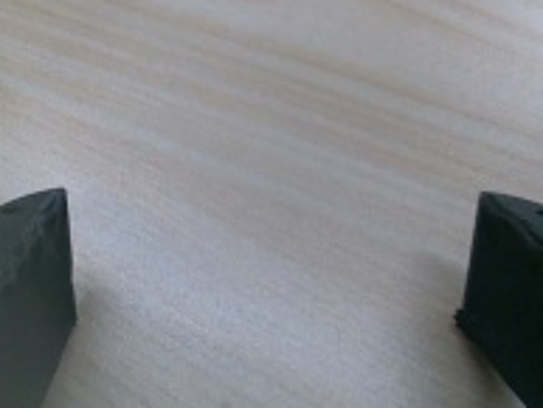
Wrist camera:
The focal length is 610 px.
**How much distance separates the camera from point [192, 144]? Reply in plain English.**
12.5cm from the camera.

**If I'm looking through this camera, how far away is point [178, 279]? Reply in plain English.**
11.1cm from the camera.

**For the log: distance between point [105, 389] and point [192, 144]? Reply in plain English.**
~5.1cm

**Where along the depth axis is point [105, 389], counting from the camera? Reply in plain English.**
About 10.0cm from the camera.

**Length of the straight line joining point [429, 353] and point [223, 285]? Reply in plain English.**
Looks like 3.7cm.

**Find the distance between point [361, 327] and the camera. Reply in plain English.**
It's 10.9cm away.

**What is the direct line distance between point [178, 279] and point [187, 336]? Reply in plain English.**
My estimate is 1.1cm.

